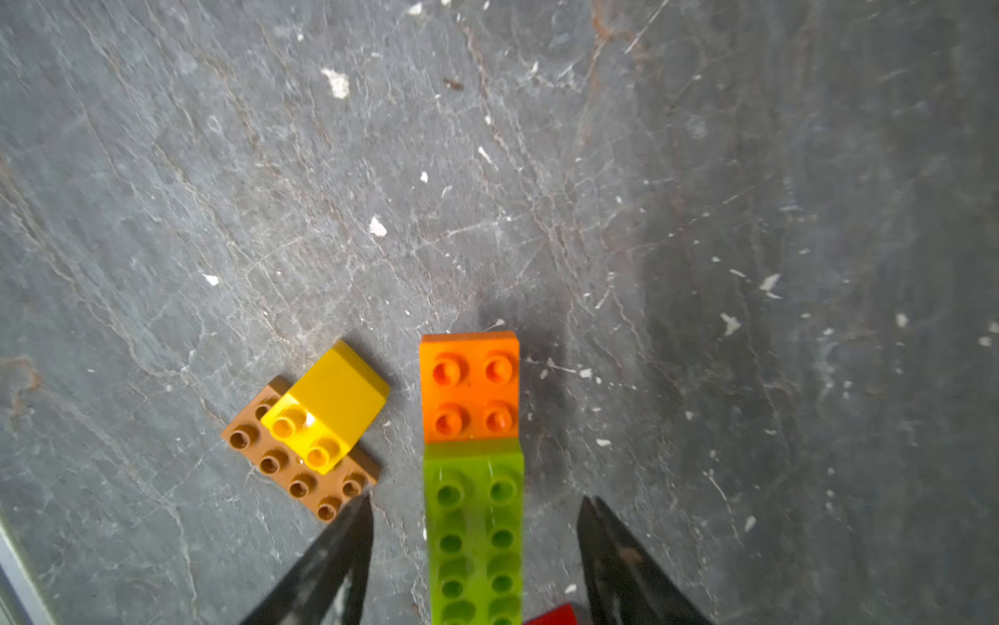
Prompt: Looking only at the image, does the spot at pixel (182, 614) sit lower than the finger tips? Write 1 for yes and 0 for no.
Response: 1

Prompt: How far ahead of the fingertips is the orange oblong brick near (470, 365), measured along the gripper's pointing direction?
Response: 2.8 centimeters

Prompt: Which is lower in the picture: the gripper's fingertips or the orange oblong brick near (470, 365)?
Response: the gripper's fingertips

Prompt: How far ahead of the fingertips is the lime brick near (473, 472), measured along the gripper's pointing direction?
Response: 1.1 centimeters

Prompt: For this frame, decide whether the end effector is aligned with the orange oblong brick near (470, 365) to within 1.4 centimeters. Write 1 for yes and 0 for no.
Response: 0

